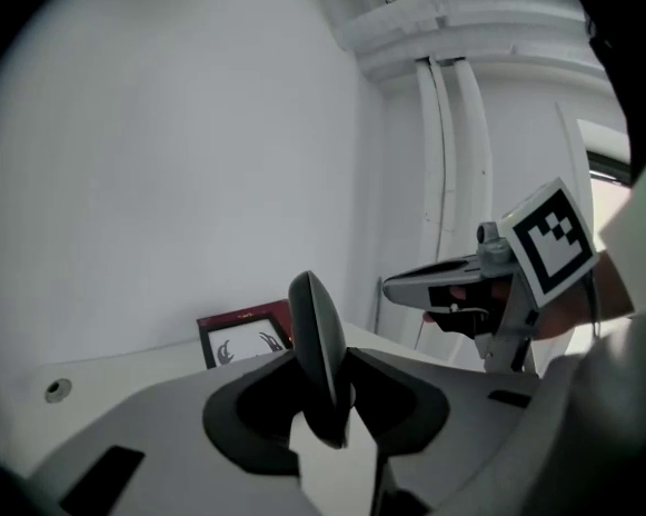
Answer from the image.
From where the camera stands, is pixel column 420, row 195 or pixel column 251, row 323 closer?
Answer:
pixel column 251, row 323
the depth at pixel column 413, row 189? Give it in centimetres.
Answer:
80.7
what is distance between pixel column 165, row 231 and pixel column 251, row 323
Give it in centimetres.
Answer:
25.6
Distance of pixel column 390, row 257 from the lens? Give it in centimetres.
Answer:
91.3
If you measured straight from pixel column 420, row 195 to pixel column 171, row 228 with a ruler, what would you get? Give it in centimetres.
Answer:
100.2
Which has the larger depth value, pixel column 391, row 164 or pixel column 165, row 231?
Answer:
pixel column 391, row 164
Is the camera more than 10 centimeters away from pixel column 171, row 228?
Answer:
yes
